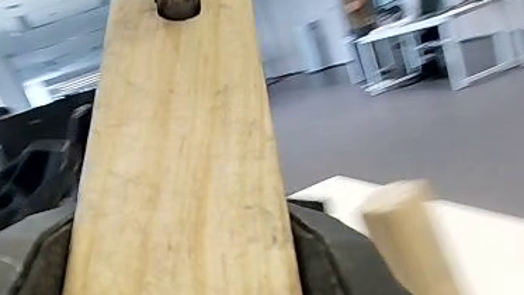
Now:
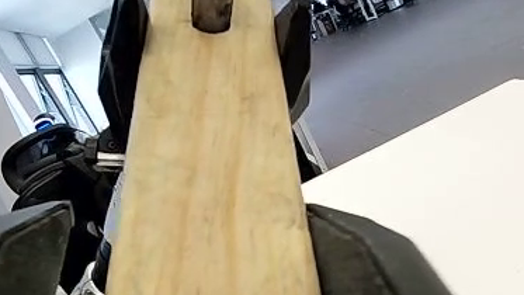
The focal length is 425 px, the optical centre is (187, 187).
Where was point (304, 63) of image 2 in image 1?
moved
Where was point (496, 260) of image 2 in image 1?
out of view
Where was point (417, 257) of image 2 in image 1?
on the gripper
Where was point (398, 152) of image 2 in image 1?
hidden
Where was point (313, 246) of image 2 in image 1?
on the gripper
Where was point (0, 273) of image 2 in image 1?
on the gripper
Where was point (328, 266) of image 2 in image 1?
on the gripper
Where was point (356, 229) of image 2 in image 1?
on the gripper
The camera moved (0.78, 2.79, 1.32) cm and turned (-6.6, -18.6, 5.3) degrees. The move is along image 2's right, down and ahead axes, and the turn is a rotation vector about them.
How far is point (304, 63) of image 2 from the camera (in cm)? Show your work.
Match in image 1: it moved, so can't triangulate
Depth ≈ 12.8 cm
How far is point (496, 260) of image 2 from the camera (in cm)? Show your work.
Match in image 1: out of view, so can't triangulate
Depth ≈ 37.8 cm
